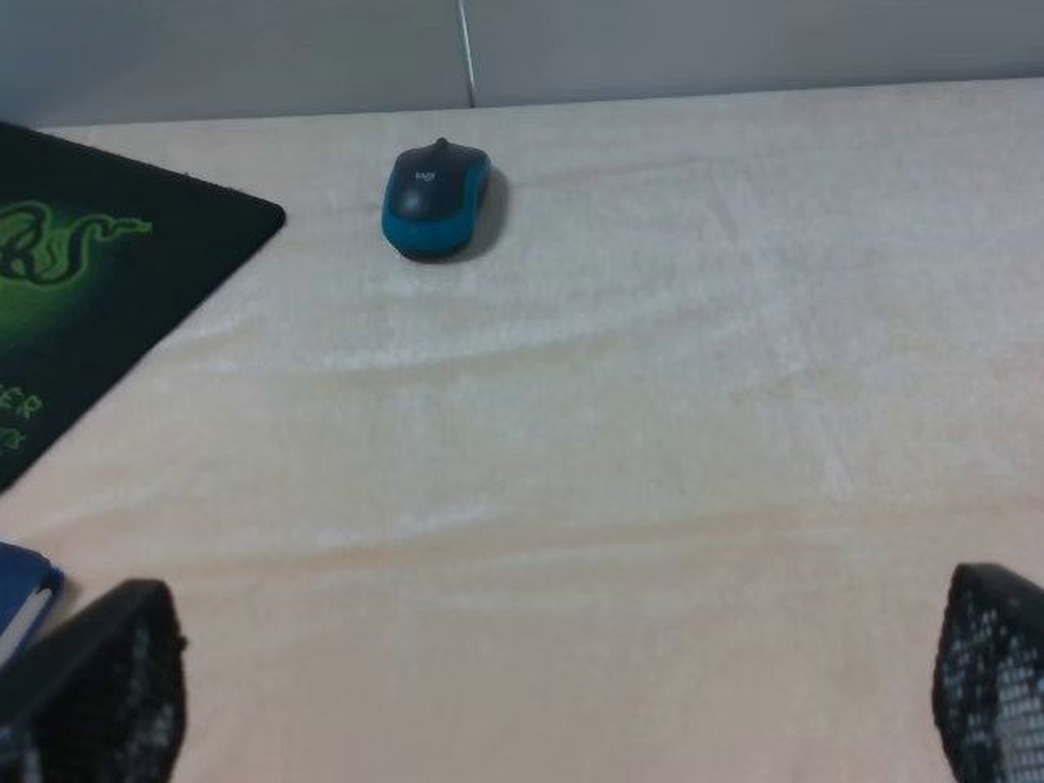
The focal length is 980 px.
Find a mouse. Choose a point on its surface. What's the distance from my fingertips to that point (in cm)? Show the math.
Where the fingertips would meet: at (556, 650), depth ≈ 12.0 cm
Mouse: at (436, 183), depth ≈ 55.0 cm
Ahead = object depth - fingertip depth = 55.0 - 12.0 = 43.0 cm
Right of the fingertips ≈ -5.0 cm
Down from the fingertips ≈ -15.1 cm
Distance = √(ahead² + right² + down²) = √(43.0² + (-5.0)² + (-15.1)²) = 45.8 cm
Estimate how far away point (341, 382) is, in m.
0.51
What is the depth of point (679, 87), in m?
0.67
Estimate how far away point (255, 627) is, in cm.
41.2
